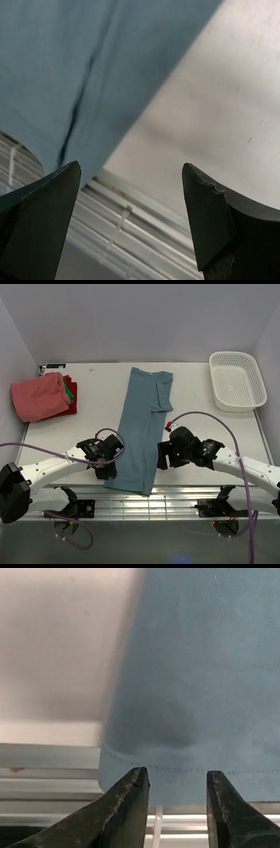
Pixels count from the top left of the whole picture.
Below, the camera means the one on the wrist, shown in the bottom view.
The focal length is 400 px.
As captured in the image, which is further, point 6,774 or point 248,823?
point 6,774

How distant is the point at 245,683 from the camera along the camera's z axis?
0.152m

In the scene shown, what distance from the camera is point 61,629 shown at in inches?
5.90

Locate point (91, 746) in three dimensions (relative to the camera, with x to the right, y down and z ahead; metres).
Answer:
(-0.022, 0.018, 0.185)

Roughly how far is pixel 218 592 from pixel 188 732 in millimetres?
59

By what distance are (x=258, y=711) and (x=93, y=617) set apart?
75 mm

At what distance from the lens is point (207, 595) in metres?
0.137

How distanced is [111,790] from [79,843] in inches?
1.56

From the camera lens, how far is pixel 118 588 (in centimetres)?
14.0

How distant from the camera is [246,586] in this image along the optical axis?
134 mm

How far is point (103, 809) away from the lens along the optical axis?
10.1 centimetres

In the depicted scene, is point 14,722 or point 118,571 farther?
point 14,722

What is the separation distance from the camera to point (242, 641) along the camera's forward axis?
0.468 feet

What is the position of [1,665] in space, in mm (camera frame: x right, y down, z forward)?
(-52, -16, 159)

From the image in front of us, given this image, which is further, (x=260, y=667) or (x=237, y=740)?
(x=237, y=740)

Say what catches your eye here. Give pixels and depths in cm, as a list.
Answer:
- hem (278,775): 18.3 cm

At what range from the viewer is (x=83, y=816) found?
9.7 cm
